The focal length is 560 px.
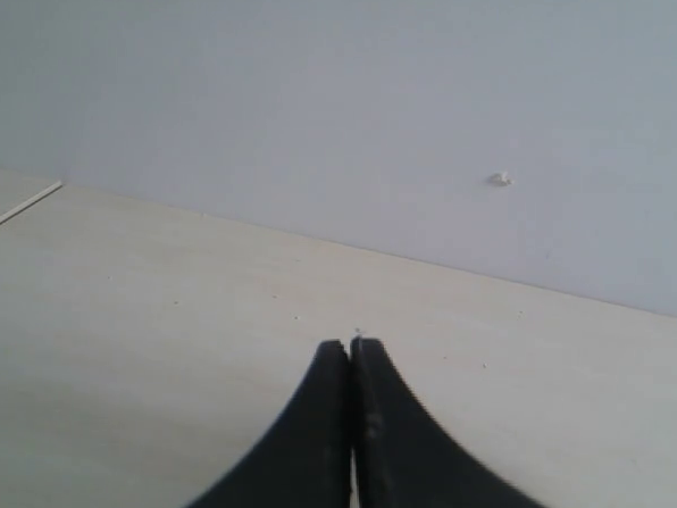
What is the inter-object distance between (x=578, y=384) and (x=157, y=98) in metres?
0.53

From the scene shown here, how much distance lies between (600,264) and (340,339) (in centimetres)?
34.9

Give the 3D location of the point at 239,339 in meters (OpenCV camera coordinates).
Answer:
(-0.085, 0.073, 0.484)

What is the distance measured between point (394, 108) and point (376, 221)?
138 millimetres

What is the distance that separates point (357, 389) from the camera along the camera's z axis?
0.10m

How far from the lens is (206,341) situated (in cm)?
47.4

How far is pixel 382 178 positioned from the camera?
2.115ft

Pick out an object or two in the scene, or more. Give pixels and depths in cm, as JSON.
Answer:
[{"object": "plain pale wall", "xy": [378, 98], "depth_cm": 59.9}]

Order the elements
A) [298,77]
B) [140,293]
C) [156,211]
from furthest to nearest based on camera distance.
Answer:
1. [156,211]
2. [298,77]
3. [140,293]

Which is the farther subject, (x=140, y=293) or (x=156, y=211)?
(x=156, y=211)

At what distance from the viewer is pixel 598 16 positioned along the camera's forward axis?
0.54m

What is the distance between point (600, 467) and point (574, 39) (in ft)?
1.29

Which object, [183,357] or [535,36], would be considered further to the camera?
[535,36]

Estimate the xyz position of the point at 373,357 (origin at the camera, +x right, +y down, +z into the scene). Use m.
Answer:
(0.007, 0.020, 0.108)

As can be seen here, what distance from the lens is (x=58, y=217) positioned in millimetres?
616

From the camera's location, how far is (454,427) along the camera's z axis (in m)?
0.43

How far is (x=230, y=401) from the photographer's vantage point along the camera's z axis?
41.3 centimetres

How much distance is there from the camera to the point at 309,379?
0.10 meters
